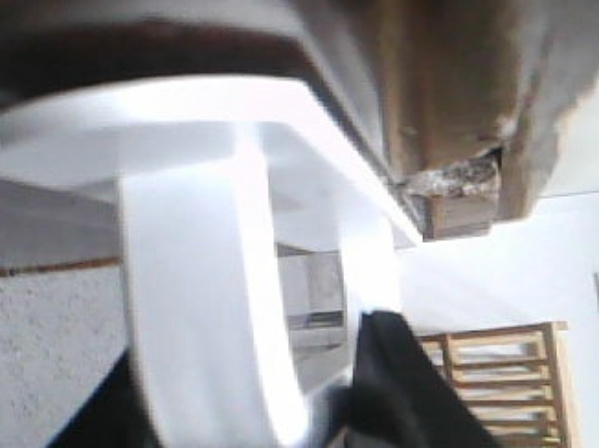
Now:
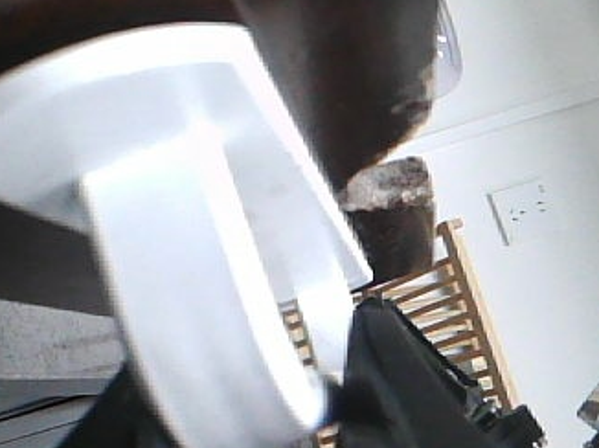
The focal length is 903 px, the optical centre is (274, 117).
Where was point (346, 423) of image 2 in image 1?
on the gripper
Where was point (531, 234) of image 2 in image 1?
out of view
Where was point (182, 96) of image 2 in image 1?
moved
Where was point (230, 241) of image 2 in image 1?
moved
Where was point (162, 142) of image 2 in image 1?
moved
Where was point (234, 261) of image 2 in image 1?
moved
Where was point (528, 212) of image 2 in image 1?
out of view
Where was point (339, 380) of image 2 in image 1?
on the gripper
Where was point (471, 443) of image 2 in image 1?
on the gripper
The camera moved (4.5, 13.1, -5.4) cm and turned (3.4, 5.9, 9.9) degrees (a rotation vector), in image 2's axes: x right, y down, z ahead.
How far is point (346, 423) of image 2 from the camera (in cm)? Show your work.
Same point in image 1: it moves with the camera, so can't triangulate
Depth by eye ≈ 10.5 cm
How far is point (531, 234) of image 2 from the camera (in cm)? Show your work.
Same point in image 1: out of view, so can't triangulate
Depth by eye ≈ 154.9 cm
